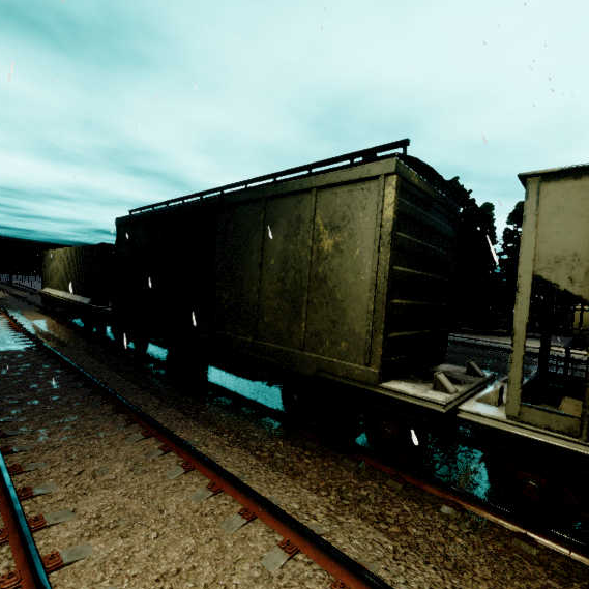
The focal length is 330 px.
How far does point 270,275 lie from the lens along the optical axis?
21.8 ft

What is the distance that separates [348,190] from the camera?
546 cm

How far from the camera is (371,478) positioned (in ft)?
16.5

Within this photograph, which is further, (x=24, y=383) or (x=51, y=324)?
(x=51, y=324)

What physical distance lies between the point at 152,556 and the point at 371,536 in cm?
242

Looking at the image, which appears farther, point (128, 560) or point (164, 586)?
point (128, 560)

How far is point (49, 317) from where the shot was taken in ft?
65.3

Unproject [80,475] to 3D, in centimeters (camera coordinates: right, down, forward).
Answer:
(-295, 250, 461)

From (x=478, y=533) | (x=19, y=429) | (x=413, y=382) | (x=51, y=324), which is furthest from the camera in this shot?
(x=51, y=324)

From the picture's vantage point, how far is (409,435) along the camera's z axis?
16.6ft

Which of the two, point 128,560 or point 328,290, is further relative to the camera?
point 328,290

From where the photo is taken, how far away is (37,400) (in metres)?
7.18

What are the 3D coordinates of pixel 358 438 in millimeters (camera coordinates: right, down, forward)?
(1273, 2820, 6470)

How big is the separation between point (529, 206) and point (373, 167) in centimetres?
220

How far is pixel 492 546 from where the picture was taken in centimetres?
378

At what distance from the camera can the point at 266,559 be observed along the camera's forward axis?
11.1ft

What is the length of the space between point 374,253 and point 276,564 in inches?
158

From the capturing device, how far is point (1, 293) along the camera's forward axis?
118 ft

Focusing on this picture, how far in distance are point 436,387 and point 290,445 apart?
108 inches

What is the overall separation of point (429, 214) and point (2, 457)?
24.5 feet

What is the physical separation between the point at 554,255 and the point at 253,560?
456 centimetres

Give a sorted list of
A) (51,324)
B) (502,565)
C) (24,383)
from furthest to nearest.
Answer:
(51,324)
(24,383)
(502,565)

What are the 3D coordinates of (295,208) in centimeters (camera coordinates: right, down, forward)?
(3, -163, 626)
